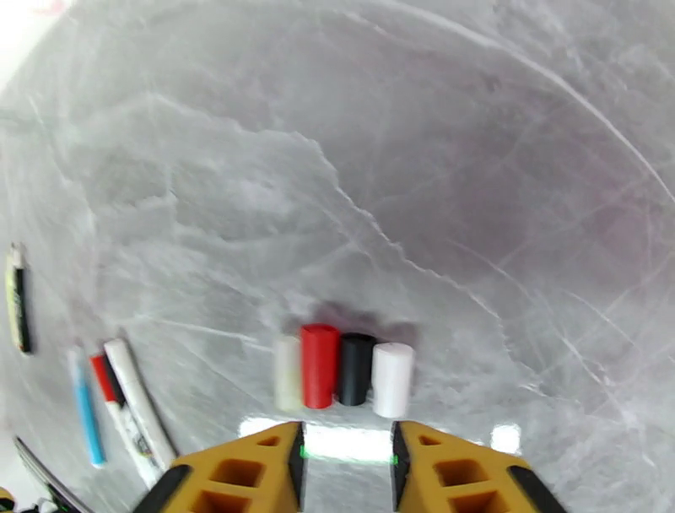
the white cap at [392, 359] lateral offset from jaws: 0.7 in right
the blue pen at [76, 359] lateral offset from jaws: 9.3 in left
distance from camera to the blue pen: 9.0 in
the white cap at [392, 359] forward separation from the jaw tips along the approach axis: 2.0 in
